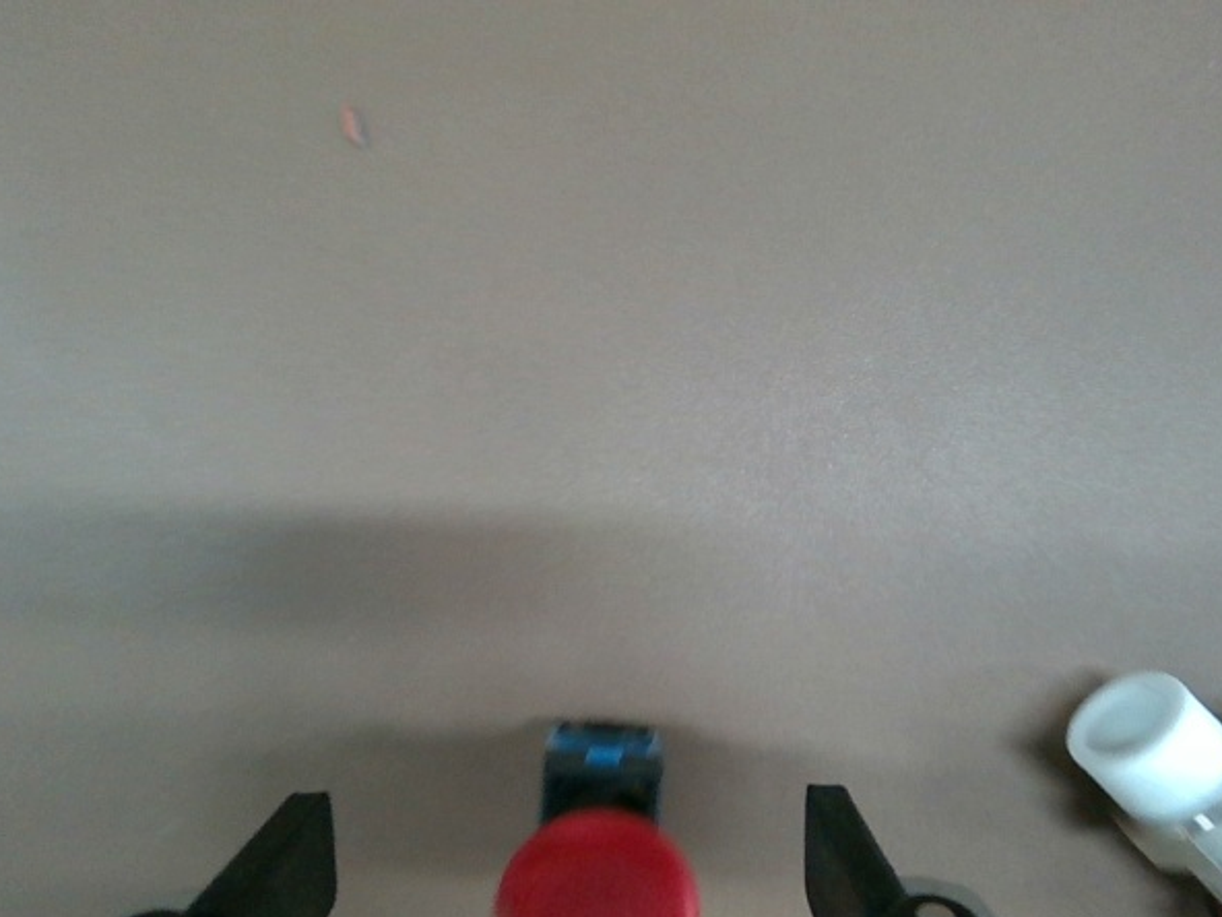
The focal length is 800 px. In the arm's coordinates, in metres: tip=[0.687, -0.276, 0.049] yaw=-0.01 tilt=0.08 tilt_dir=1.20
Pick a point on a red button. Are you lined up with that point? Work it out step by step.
Red button: pixel (597, 909)
Spot straight below the gripper: (573, 807)
Gap right in the picture ≈ 0.004 m
Gap up in the picture ≈ -0.014 m
Picture right, in the arm's axes = (cos(yaw), sin(yaw)) = (cos(-0.01), sin(-0.01)) = (1.000, -0.010)
Picture up, in the arm's axes = (-sin(yaw), cos(yaw)) = (0.010, 1.000)
Move = gap right · picture right + gap up · picture up = 0.004 · (1.000, -0.010) + (-0.014) · (0.010, 1.000) = (0.004, -0.014) m
Target = tip + move = (0.687, -0.276) + (0.004, -0.014) = (0.691, -0.290) m
Length of the move = √(0.004² + (-0.014)²) = 0.015 m
Lined up (within 0.02 m)? 0.015 < 0.02, so yes
